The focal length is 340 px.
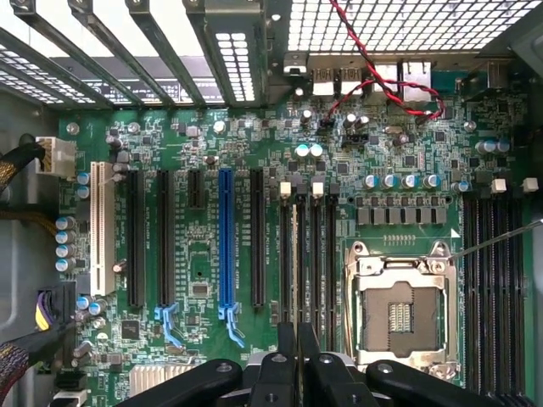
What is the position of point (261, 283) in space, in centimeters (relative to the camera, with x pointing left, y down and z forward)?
(0.6, 5.0, 22.1)

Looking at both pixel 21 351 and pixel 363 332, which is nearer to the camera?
pixel 21 351

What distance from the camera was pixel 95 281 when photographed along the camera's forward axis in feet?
0.693

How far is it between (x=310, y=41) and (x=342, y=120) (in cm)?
6.2

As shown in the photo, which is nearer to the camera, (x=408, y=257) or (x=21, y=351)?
(x=21, y=351)

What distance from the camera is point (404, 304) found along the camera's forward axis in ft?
0.735

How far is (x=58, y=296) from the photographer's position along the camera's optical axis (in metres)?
0.206

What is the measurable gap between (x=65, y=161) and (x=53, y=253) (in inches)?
2.47

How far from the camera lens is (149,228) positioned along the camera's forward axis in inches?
8.89

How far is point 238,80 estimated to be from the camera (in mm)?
182

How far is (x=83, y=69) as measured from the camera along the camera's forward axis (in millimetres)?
169

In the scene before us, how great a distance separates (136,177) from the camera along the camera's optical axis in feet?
0.715

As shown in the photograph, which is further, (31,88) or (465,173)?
(465,173)

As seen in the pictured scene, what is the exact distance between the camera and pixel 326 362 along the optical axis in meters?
0.109

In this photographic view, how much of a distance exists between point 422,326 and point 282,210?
0.122 meters

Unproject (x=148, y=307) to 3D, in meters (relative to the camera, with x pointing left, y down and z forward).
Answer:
(0.083, 0.068, 0.225)

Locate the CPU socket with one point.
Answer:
[399,315]

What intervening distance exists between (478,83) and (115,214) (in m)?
0.253

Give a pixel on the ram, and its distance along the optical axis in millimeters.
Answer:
(294, 255), 223 millimeters
